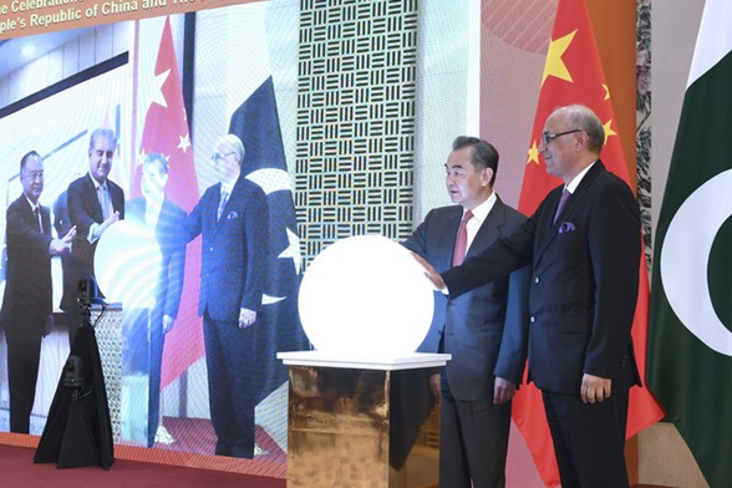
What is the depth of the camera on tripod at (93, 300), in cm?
574.2
